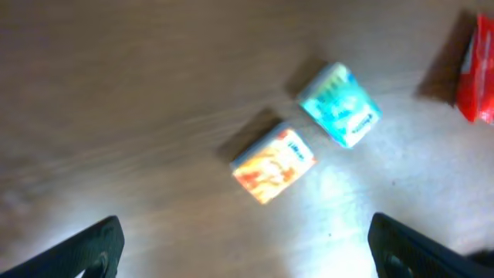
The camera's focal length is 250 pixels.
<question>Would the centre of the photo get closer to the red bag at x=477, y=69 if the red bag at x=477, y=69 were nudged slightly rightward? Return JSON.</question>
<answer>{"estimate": "no"}</answer>
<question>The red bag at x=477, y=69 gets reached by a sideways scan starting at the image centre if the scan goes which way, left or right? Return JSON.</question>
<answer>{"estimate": "right"}</answer>
